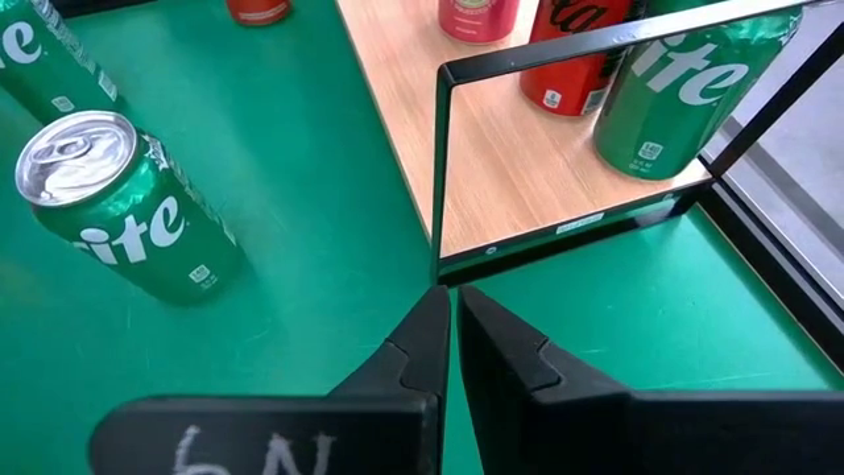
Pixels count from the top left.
required jaw opening for the green can seen at column 107, row 189: 62mm.
the red Coca-Cola can seen at column 476, row 20 camera depth: 326mm.
the green can seen at column 107, row 189 observed depth: 191mm.
